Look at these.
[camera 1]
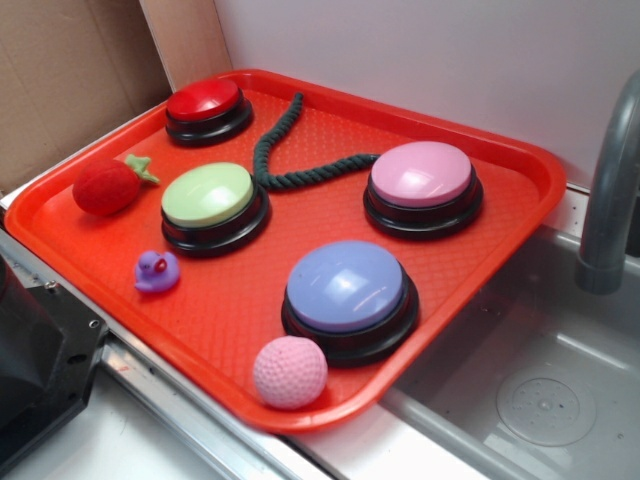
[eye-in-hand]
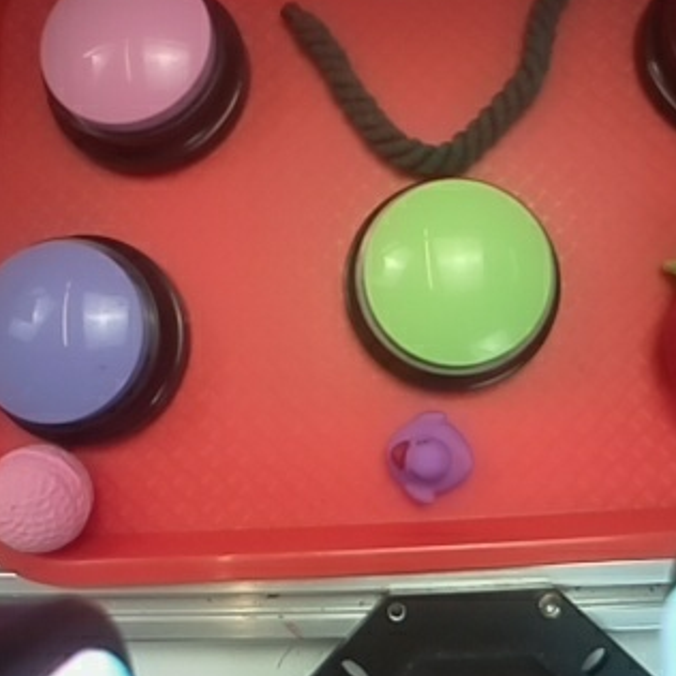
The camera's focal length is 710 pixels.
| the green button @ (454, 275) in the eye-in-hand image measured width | 3 inches |
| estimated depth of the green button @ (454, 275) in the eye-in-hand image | 11 inches |
